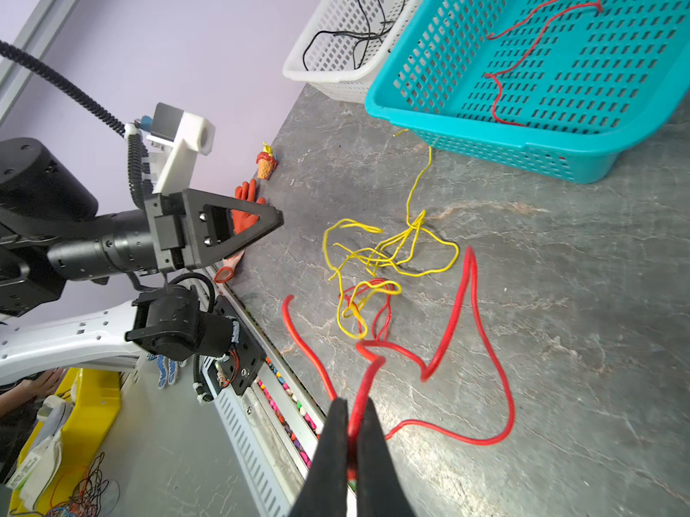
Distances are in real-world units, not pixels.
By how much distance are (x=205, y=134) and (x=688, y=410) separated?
43.2 cm

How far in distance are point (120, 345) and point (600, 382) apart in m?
0.519

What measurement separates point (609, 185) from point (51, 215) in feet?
1.528

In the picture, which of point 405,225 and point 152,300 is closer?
point 405,225

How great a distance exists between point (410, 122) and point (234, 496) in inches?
18.93

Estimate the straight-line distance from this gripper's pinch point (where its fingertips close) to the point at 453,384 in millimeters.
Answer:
217

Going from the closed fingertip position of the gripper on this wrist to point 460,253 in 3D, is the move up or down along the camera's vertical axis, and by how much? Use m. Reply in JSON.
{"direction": "up", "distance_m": 0.052}

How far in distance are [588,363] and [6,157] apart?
1.506 ft

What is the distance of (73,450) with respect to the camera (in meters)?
0.639

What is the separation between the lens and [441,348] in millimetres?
266

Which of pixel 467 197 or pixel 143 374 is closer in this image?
pixel 467 197

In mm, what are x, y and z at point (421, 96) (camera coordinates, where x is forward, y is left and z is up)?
(358, -97, 192)

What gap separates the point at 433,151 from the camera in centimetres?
38.3

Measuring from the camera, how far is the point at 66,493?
2.108 ft

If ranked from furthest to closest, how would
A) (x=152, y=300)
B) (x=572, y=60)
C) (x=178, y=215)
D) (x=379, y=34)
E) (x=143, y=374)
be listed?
(x=143, y=374)
(x=379, y=34)
(x=152, y=300)
(x=572, y=60)
(x=178, y=215)

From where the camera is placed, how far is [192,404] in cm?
52.3

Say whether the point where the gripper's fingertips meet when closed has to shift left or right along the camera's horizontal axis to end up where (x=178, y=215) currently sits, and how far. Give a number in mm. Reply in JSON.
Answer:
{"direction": "left", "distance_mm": 148}

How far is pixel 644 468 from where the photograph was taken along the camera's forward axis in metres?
0.191

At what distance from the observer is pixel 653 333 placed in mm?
207

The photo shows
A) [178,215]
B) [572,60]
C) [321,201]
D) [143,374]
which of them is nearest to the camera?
[178,215]

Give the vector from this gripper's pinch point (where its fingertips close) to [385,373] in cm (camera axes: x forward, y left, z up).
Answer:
(22.6, -4.5, -7.0)

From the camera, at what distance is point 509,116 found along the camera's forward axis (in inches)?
12.89

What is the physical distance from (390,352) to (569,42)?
38.0 cm

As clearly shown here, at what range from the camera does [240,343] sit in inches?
19.07

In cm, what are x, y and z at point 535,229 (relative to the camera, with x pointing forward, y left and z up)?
(27.5, -18.4, 2.6)

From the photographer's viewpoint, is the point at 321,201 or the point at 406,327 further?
the point at 321,201

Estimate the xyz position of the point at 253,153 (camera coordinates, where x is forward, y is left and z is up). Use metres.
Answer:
(0.730, 0.230, 0.251)
